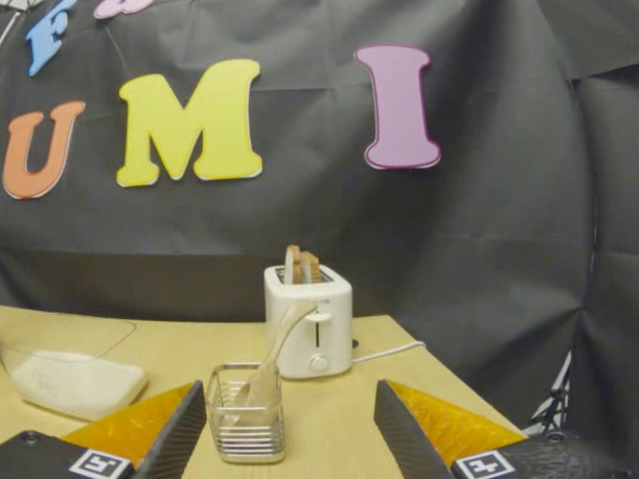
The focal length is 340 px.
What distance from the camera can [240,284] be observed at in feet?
2.397

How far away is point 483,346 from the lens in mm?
671

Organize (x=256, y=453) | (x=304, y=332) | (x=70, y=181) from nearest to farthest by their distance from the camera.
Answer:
(x=256, y=453)
(x=304, y=332)
(x=70, y=181)

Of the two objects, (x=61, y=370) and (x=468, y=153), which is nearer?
(x=61, y=370)

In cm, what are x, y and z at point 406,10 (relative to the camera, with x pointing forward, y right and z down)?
(63.3, 22.4, -62.0)

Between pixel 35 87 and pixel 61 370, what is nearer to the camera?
pixel 61 370

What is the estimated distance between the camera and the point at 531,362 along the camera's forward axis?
0.634 meters

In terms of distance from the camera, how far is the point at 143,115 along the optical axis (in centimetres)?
69.5

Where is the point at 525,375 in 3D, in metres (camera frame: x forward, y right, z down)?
(0.640, 0.495, 0.346)

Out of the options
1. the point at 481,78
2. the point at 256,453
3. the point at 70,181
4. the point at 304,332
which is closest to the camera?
the point at 256,453

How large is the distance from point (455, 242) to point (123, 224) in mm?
745

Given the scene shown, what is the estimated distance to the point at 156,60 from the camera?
69.3cm

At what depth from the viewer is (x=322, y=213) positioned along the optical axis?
0.696 meters

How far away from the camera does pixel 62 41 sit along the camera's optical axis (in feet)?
2.281

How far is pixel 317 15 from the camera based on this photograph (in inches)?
26.31

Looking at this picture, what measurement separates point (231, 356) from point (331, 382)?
200 mm

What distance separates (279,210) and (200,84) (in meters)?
0.387

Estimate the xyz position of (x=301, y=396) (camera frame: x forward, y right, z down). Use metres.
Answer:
(0.432, -0.020, 0.246)

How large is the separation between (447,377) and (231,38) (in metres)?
0.920

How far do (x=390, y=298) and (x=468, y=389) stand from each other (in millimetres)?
358

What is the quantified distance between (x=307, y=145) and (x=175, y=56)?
0.446m

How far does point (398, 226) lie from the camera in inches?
27.91
